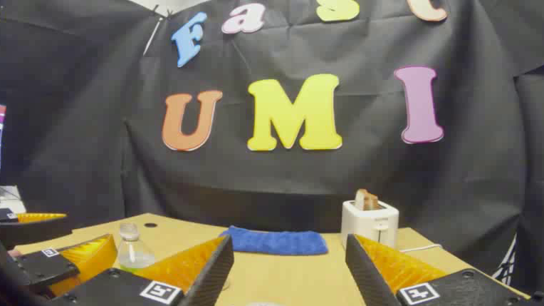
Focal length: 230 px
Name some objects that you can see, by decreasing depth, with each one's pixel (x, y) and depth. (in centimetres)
- blue letter: [184, 38]; 113.6 cm
- pink letter: [248, 18]; 106.9 cm
- orange letter: [173, 137]; 96.0 cm
- yellow letter: [312, 105]; 84.7 cm
- purple letter: [422, 126]; 68.3 cm
- blue towel: [308, 242]; 65.8 cm
- white toaster: [380, 225]; 50.5 cm
- clear plastic bottle: [134, 255]; 21.2 cm

